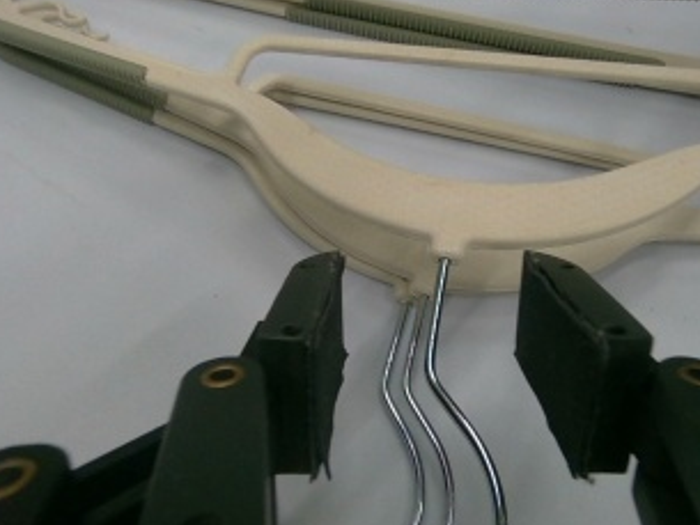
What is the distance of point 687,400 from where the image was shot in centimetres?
6.2

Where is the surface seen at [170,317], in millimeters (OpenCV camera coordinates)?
(-51, 16, 145)

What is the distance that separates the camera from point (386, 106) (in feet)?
0.609

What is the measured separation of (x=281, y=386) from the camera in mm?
75

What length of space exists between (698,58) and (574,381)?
20.6cm

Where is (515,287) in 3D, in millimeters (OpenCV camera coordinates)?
(48, 7, 143)

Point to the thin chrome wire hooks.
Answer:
(414, 402)

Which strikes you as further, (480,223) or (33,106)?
(33,106)

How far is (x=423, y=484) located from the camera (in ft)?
0.399

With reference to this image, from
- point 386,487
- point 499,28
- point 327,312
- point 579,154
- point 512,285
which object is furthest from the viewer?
point 499,28

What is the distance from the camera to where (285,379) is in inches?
2.94

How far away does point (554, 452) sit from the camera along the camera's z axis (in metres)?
0.127

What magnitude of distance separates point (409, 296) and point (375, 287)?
0.011 m

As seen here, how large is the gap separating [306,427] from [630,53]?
20.6cm

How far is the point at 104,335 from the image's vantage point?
0.466 ft

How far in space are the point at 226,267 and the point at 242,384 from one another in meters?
0.088

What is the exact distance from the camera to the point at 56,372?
0.449 ft
